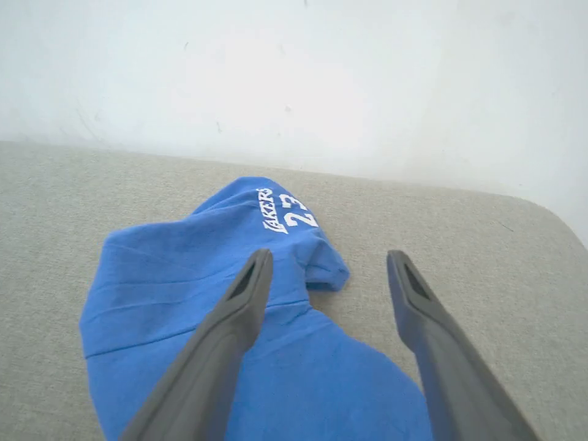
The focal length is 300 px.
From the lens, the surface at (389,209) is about 379 millimetres away.
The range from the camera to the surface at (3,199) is 372 millimetres.
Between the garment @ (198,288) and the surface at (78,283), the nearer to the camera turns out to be the garment @ (198,288).
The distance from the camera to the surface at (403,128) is 488 millimetres.
